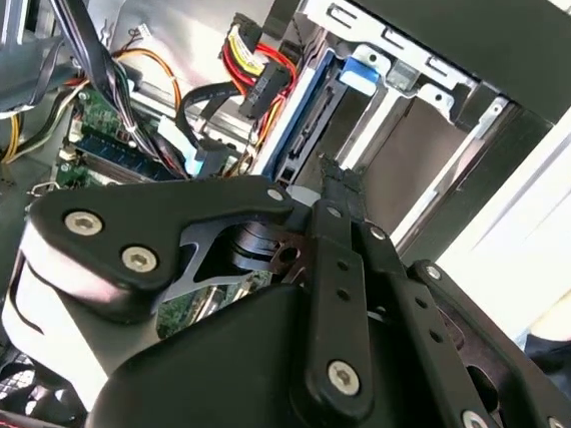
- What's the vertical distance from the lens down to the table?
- 34.2 cm
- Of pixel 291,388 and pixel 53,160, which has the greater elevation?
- Pixel 291,388
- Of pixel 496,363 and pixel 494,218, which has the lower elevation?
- Pixel 494,218
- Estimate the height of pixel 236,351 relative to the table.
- 29.5 cm
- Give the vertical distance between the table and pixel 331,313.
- 28.6 cm
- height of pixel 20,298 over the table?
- 28.4 cm
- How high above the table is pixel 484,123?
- 16.8 cm
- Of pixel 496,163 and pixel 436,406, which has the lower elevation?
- Pixel 496,163
